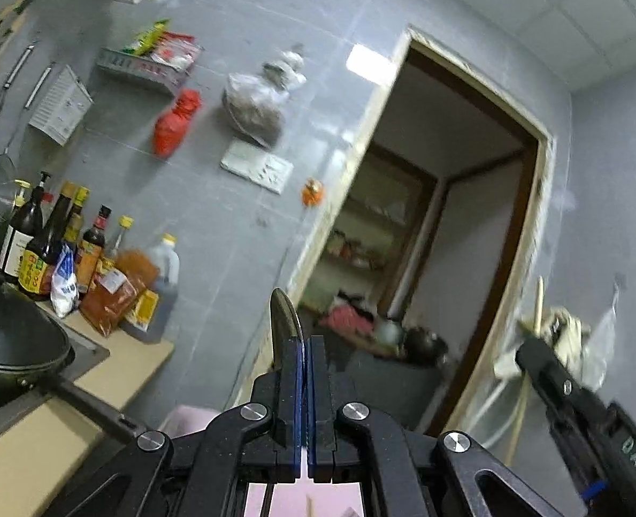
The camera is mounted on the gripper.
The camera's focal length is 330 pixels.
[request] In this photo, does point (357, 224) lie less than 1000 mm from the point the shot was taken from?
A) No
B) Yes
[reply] A) No
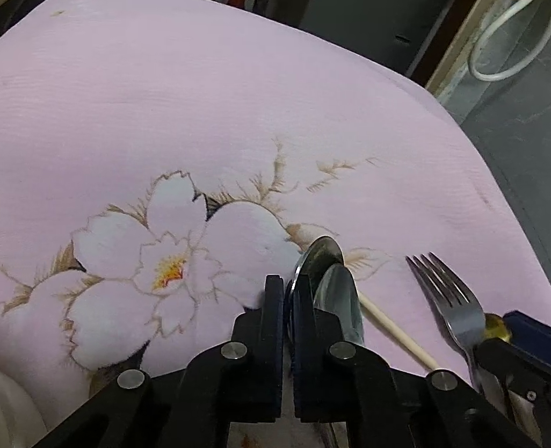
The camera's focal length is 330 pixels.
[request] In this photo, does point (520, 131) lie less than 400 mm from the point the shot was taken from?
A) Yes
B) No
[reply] B) No
